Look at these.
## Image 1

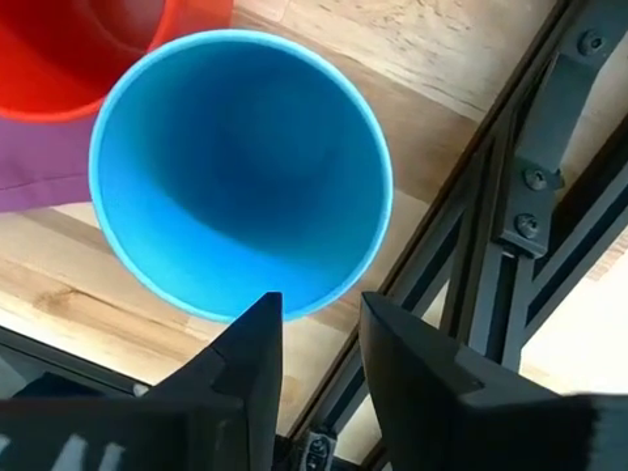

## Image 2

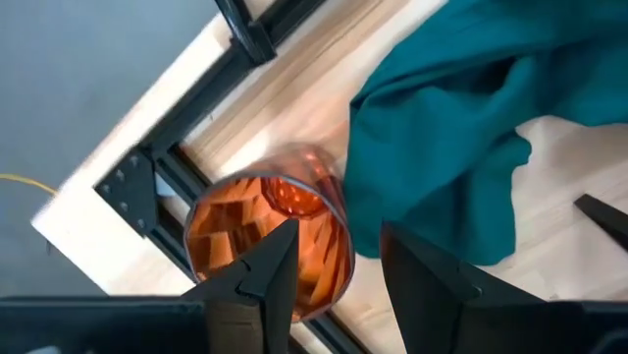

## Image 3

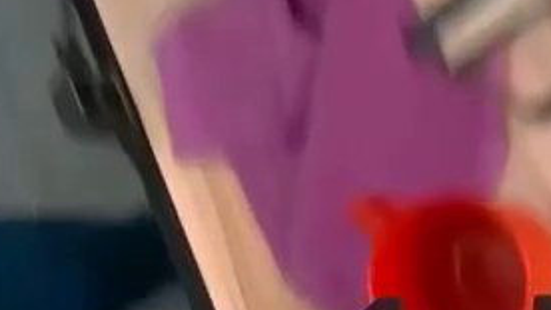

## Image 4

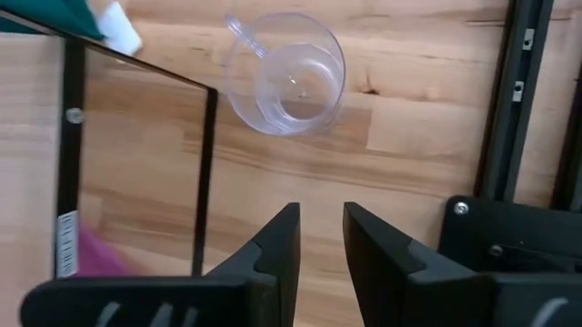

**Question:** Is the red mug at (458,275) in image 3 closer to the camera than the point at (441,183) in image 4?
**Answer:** no

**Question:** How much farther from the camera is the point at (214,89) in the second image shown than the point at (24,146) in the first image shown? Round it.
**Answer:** 3 cm

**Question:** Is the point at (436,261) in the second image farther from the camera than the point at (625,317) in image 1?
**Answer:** no

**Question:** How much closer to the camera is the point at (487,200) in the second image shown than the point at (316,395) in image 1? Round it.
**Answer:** 4 cm

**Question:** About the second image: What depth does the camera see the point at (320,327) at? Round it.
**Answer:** 30 cm

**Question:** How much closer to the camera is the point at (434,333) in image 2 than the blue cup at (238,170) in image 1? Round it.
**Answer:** 13 cm

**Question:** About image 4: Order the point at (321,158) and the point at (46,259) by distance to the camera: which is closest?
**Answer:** the point at (46,259)

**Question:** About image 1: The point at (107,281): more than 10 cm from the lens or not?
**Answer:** yes

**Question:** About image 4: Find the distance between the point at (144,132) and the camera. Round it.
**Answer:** 29 cm

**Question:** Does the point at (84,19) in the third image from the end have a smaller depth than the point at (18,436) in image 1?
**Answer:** no

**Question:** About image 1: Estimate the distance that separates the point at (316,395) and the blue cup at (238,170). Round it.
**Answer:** 15 cm

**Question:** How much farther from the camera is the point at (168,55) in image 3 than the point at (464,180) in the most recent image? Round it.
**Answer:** 29 cm

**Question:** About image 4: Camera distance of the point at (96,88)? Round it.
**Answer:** 30 cm

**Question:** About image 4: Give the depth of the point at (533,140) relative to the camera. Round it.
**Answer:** 23 cm

